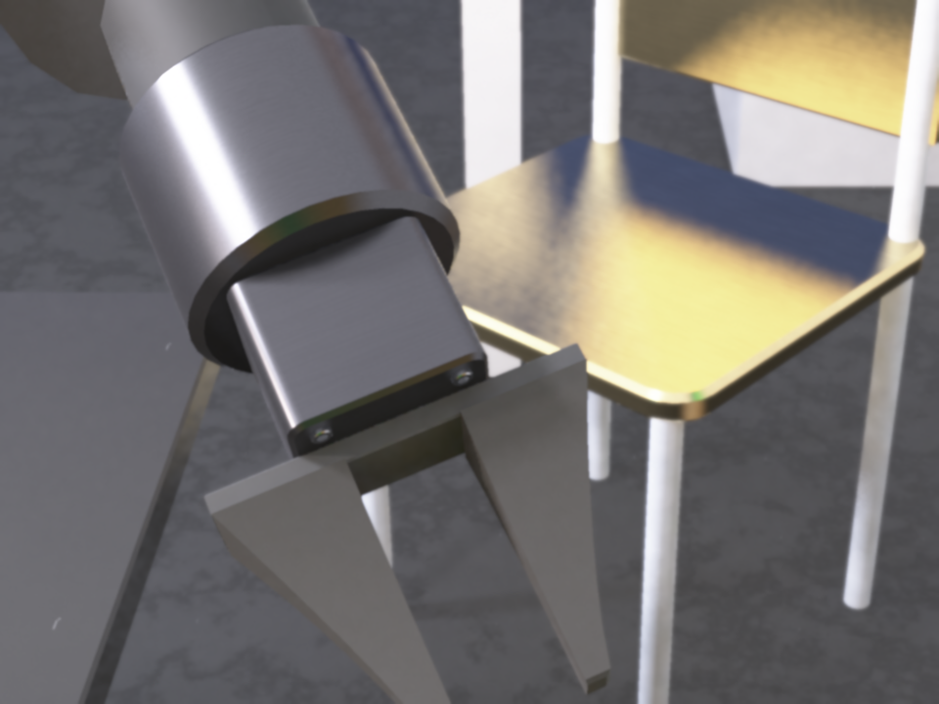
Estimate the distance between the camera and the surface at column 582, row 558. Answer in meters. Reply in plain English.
The camera sees the surface at column 582, row 558 at a depth of 0.36 m.
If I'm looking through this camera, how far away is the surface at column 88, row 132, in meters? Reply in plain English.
The camera is separated from the surface at column 88, row 132 by 3.08 m.
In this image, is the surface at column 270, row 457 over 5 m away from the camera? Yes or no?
no
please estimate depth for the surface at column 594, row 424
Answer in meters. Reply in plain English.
From the lens, the surface at column 594, row 424 is about 2.02 m away.
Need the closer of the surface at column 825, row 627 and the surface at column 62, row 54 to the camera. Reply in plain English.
Checking the surface at column 825, row 627 against the surface at column 62, row 54, the one with less depth is the surface at column 62, row 54.
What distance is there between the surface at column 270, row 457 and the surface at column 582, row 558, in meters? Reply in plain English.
The straight-line distance between the surface at column 270, row 457 and the surface at column 582, row 558 is 1.79 m.
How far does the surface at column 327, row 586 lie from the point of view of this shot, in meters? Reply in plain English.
The image puts the surface at column 327, row 586 at a depth of 0.35 m.
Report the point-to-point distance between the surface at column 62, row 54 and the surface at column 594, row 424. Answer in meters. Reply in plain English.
The surface at column 594, row 424 lies at a distance from the surface at column 62, row 54 of about 1.61 m.
